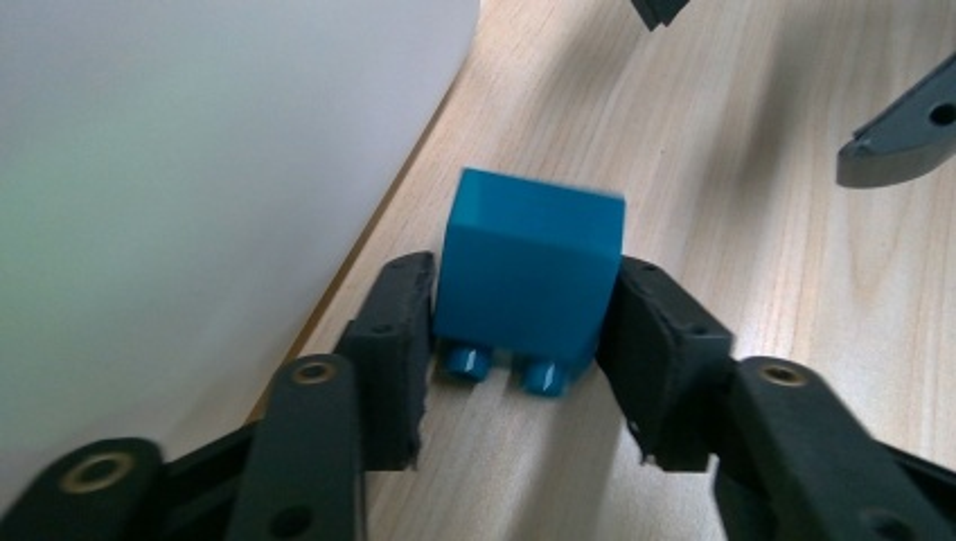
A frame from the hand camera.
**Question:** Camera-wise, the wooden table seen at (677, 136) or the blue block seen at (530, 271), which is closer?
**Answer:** the blue block

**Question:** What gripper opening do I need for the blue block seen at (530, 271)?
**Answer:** 1.2 inches

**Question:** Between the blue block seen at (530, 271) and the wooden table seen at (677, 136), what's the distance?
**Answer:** 3.2 inches

